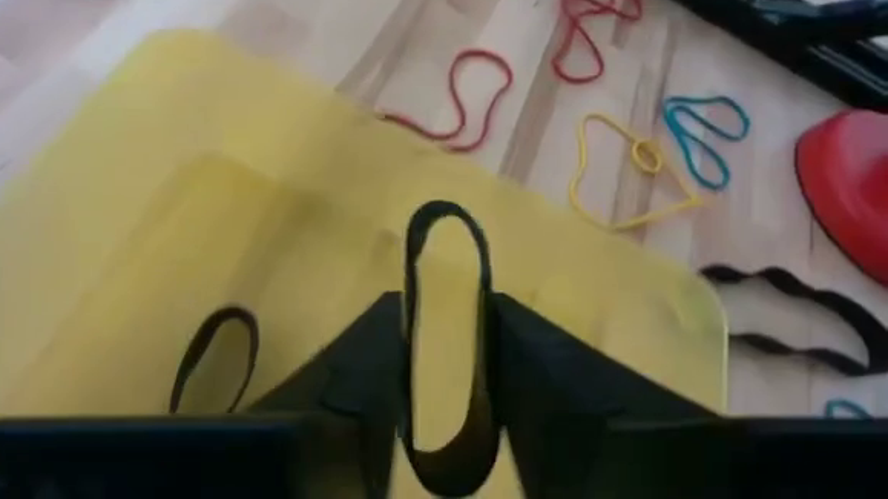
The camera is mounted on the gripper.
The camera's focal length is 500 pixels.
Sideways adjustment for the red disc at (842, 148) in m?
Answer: 0.307 to the right
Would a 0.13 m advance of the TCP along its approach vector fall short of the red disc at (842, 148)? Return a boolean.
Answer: true
